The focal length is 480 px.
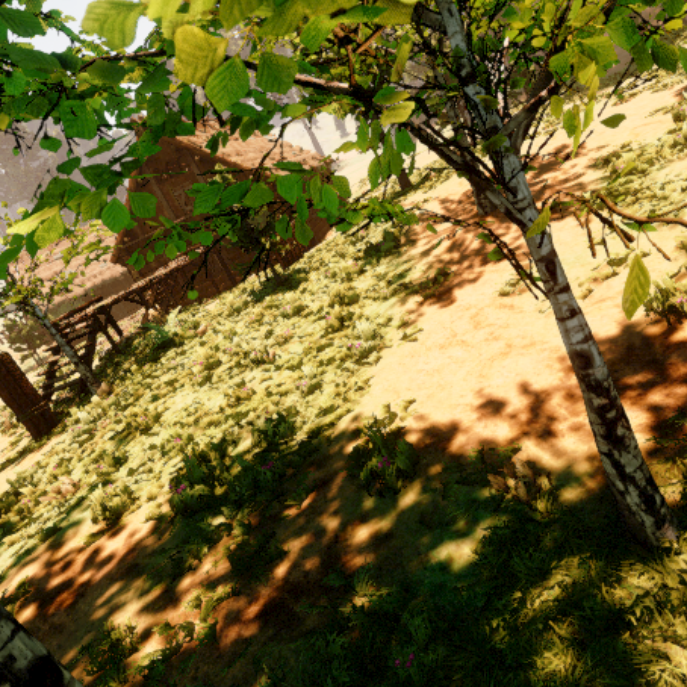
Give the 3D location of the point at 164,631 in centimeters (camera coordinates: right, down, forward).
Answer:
(-152, 246, 454)

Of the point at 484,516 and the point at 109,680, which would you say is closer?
the point at 484,516

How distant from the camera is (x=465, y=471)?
4557mm

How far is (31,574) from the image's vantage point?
21.6 feet

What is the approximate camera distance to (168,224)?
264 cm

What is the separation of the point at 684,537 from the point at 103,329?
15.1m

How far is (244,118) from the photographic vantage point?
7.05 feet

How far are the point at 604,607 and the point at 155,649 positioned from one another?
11.8ft

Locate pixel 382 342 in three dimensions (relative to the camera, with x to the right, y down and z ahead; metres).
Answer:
(0.66, -0.03, 8.04)

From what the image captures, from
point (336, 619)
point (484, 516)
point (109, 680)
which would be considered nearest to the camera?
point (336, 619)

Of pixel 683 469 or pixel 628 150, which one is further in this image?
pixel 628 150

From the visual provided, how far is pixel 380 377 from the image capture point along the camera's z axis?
7159mm

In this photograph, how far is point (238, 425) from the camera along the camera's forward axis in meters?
7.50

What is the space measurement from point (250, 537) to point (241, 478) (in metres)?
0.87

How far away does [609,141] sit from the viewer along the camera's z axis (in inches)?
413

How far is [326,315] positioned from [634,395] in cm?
639

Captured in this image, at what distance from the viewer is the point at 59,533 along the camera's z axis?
7195 millimetres

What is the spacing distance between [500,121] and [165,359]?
37.0 ft

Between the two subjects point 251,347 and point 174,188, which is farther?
point 174,188

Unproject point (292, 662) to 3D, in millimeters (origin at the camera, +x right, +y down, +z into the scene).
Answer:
(-334, 2205, 3627)

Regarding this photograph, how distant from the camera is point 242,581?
4685 mm

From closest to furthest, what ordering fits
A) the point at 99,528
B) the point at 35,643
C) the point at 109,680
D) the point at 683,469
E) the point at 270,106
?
1. the point at 270,106
2. the point at 35,643
3. the point at 683,469
4. the point at 109,680
5. the point at 99,528

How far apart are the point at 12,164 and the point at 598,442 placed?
96694 millimetres
